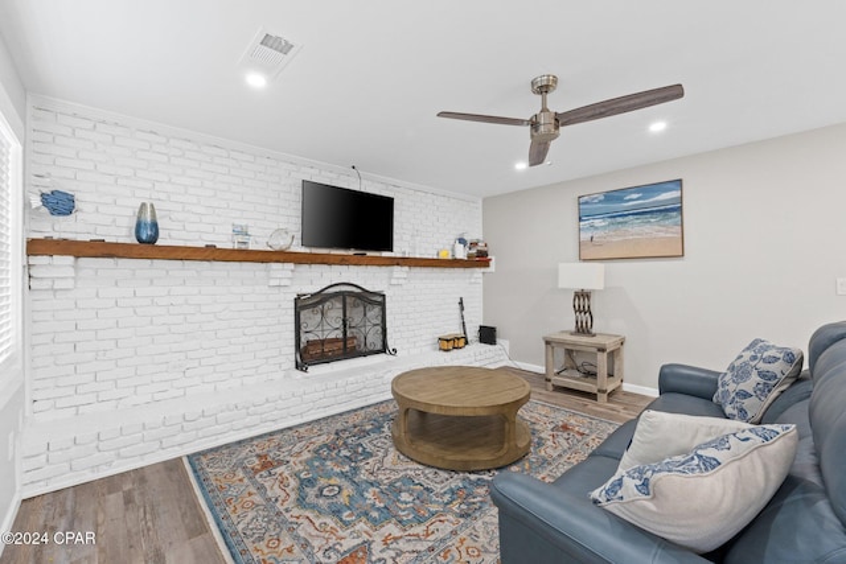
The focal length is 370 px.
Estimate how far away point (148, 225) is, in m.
2.682
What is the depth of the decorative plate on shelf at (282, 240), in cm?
337.3
